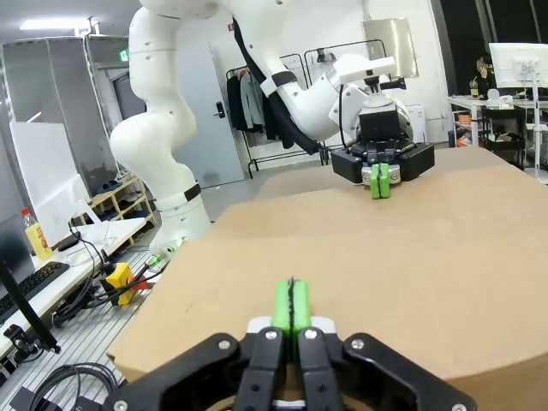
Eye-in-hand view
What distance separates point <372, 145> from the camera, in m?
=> 0.353
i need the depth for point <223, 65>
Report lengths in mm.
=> 3759
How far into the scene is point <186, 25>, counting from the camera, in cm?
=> 359.1
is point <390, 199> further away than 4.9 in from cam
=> Yes
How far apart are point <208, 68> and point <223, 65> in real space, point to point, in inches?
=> 12.8
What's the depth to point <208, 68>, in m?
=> 3.516
